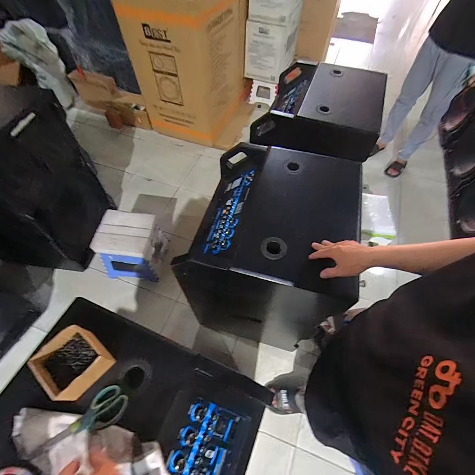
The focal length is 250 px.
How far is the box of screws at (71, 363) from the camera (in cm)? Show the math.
Edges: (42, 388), (98, 338)
Physical size across the line of sight ~ 15.0 cm
Size in pixels = sqrt((98 - 42)**2 + (388 - 338)**2) = 75 px
Depth = focal length * physical size / size in pixels = 250 * 15.0 / 75 = 50.0 cm
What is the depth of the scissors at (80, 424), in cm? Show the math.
Edges: (31, 459), (116, 385)
Physical size across the line of sight ~ 21.3 cm
Size in pixels = sqrt((116 - 31)**2 + (459 - 385)**2) = 113 px
Depth = focal length * physical size / size in pixels = 250 * 21.3 / 113 = 47.1 cm
